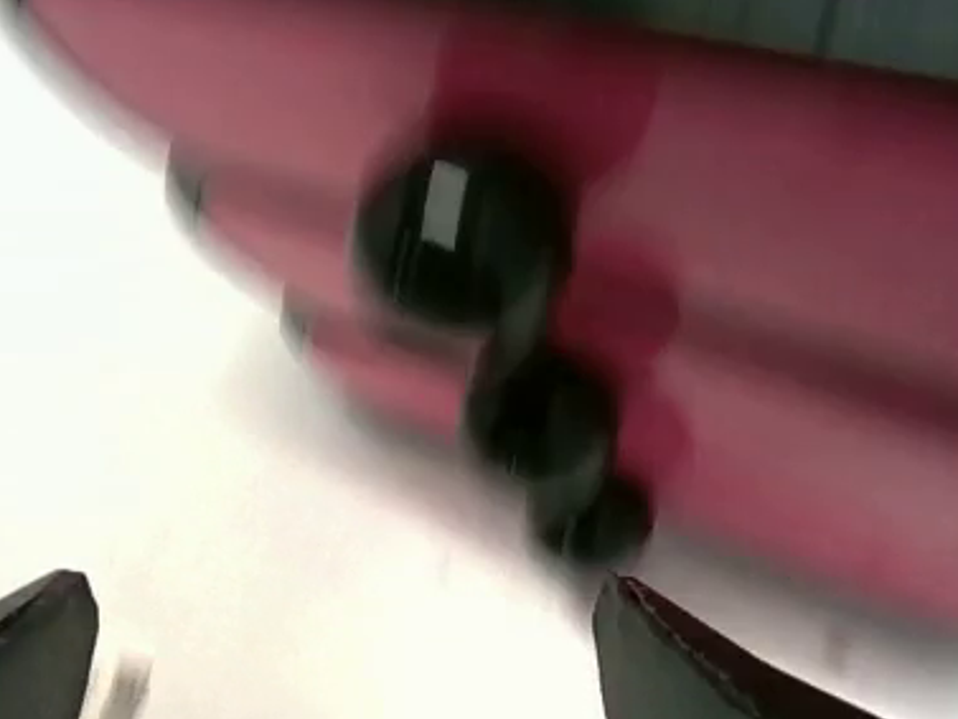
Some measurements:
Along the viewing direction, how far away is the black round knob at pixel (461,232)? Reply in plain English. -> Looking through the camera, the black round knob at pixel (461,232) is about 12.7 centimeters away.
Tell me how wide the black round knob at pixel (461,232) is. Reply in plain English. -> The breadth of the black round knob at pixel (461,232) is about 2.8 centimeters.
